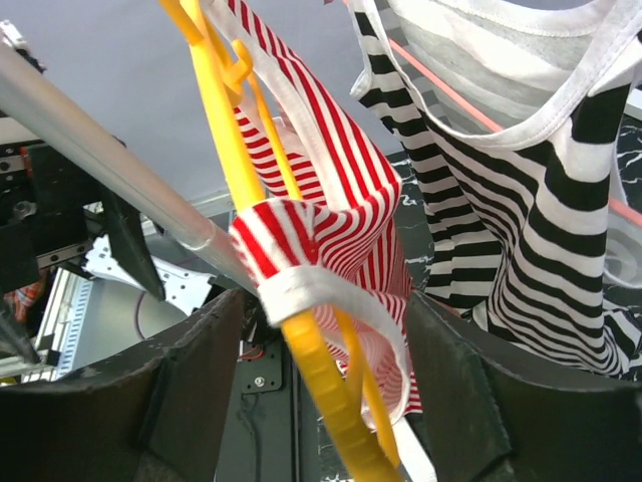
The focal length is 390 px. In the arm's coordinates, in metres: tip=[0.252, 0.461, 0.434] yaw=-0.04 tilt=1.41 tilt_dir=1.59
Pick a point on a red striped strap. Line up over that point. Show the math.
Red striped strap: pixel (301, 266)
Where the gripper would land: (320, 296)
Offset right in the image ≈ 0.005 m (measured parallel to the ground, though from here the point appears left of the landing spot)
Offset up in the image ≈ -0.004 m
Image right, in the arm's axes = (cos(yaw), sin(yaw)) = (cos(-0.04), sin(-0.04)) = (0.999, -0.040)
Image up, in the arm's axes = (-sin(yaw), cos(yaw)) = (0.040, 0.999)
Move = offset right × image right + offset up × image up = 0.005 × (0.999, -0.040) + (-0.004) × (0.040, 0.999) = (0.005, -0.004) m
Target = tip + move = (0.252, 0.461) + (0.005, -0.004) = (0.257, 0.457) m
Length of the move = √(0.005² + (-0.004)²) = 0.006 m
Already lined up (within 0.02 m)? 0.006 < 0.02, so yes
